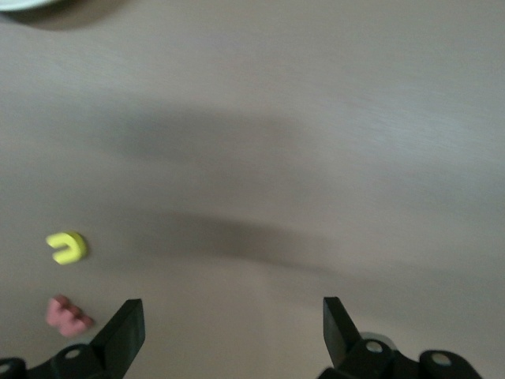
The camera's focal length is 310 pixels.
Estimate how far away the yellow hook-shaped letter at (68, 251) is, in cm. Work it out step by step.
Physical span ≈ 2.5 cm
Edges: (63, 232), (71, 262)
Span in the image = sqrt((71 - 63)^2 + (262 - 232)^2) = 31 px
Distance = focal length * physical span / span in the image = 310 * 2.5 / 31 = 25.0 cm
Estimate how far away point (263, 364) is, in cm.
25.4
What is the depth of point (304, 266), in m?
0.233
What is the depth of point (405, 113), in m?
0.204
